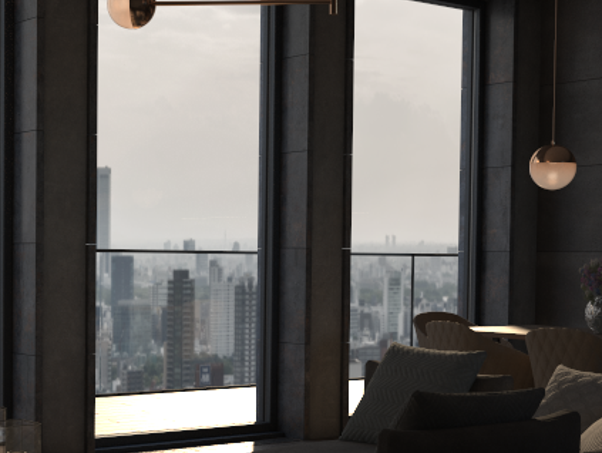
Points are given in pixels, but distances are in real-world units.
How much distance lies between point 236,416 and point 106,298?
48.8 inches

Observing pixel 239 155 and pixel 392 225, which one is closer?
pixel 239 155

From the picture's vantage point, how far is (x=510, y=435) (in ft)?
11.6

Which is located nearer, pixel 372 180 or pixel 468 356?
pixel 468 356

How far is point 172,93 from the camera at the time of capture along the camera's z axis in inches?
298

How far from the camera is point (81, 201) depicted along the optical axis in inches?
269

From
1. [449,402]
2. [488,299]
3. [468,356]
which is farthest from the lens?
[488,299]

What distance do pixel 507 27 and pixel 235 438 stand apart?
3598 mm

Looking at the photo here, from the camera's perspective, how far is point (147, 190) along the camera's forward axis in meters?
7.44

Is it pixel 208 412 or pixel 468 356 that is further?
pixel 208 412

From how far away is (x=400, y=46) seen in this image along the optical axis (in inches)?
348

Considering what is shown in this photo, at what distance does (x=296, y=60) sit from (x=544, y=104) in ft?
7.39

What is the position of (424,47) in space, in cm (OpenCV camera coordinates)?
(85, -124, 899)

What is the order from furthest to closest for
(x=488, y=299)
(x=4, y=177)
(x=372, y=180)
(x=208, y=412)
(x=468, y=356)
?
(x=488, y=299) → (x=372, y=180) → (x=208, y=412) → (x=4, y=177) → (x=468, y=356)

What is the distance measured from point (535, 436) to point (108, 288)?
13.3ft

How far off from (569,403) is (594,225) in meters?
4.52

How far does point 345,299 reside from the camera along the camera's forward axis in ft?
26.5

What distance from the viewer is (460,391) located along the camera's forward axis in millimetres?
4986

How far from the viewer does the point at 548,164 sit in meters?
6.74

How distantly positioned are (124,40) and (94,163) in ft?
2.92

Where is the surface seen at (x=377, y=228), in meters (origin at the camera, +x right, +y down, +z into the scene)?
(0.52, 0.02, 8.68)

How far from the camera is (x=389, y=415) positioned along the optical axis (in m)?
5.06

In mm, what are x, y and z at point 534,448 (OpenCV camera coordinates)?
(652, 623, 3579)
